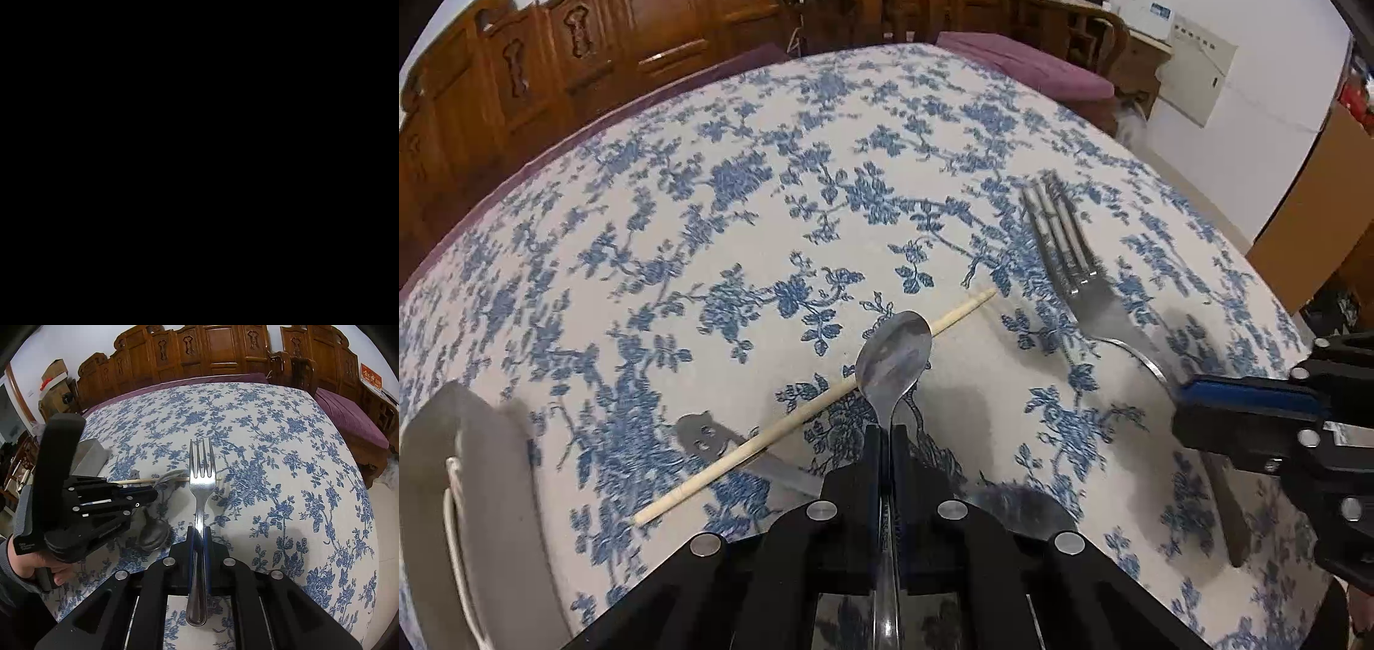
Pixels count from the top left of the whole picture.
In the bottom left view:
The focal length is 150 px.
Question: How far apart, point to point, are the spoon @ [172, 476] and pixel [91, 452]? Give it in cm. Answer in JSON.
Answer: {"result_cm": 19.7}

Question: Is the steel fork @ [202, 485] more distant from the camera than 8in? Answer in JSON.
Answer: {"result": false}

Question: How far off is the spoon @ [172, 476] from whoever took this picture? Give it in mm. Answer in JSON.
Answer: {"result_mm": 228}

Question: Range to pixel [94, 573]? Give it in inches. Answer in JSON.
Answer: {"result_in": 6.5}

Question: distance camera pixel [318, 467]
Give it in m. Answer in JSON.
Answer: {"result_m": 0.194}

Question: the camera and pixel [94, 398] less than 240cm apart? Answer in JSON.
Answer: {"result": true}

